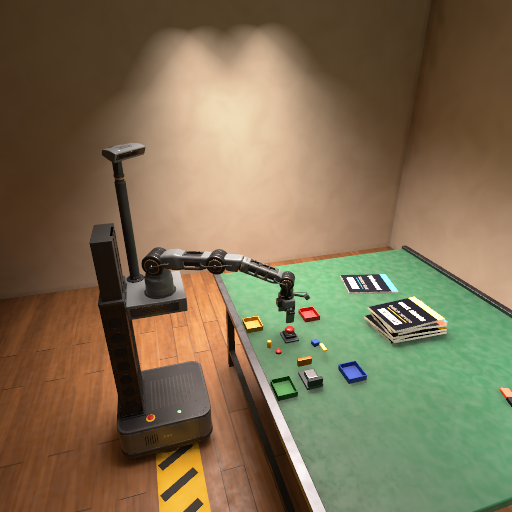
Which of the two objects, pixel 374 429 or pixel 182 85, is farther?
pixel 182 85

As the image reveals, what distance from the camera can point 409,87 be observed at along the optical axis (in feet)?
12.692

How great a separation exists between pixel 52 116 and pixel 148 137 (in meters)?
0.767

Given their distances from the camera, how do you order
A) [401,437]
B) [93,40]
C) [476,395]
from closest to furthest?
1. [401,437]
2. [476,395]
3. [93,40]

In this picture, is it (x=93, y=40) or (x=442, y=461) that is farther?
(x=93, y=40)

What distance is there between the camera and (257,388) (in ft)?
8.340

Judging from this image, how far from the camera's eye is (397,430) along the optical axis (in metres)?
1.377

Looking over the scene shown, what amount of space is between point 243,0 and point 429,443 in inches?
134.06

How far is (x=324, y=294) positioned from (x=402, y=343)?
0.550m

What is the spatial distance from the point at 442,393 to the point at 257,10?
3216 mm

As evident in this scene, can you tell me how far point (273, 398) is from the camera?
1.480 meters

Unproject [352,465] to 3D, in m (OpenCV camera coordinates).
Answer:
(0.325, 0.706, 1.253)

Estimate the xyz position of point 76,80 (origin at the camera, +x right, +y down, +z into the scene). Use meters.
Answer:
(-1.452, -1.419, 3.006)

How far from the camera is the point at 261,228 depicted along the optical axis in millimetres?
4053

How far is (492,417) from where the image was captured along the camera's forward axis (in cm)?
143.0

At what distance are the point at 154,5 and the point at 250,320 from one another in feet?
8.662

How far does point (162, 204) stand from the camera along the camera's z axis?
11.904ft

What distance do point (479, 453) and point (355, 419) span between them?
1.384 feet

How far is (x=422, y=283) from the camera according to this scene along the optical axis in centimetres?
235.8

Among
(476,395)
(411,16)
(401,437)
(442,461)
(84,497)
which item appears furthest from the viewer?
(411,16)

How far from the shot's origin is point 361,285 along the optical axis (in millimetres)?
2309

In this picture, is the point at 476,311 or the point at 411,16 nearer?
the point at 476,311

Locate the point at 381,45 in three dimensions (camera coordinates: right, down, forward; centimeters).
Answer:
(121.7, -204.0, 360.2)
